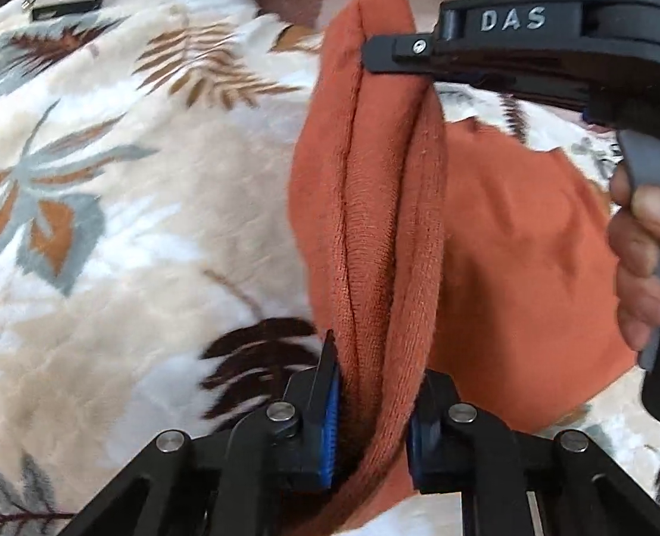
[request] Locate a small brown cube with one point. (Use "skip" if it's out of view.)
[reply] skip
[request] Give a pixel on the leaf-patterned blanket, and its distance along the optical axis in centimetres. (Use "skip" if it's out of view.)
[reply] (81, 181), 18 centimeters
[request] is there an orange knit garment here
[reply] Yes.
